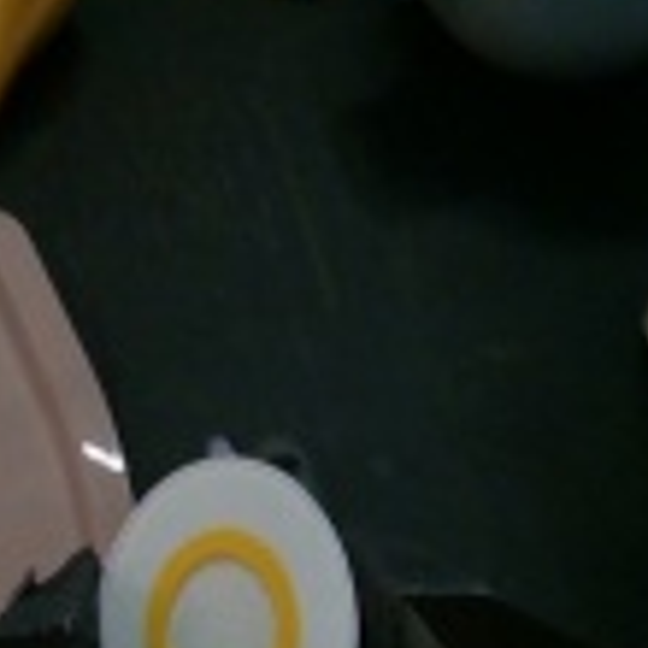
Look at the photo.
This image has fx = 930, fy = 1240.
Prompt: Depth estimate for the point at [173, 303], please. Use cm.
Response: 30

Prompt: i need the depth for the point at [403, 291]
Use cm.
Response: 30

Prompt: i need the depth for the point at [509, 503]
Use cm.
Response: 27

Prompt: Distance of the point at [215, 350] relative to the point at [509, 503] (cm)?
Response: 10

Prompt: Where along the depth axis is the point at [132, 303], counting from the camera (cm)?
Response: 30

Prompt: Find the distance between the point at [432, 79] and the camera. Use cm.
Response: 34

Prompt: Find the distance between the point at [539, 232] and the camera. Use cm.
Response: 31

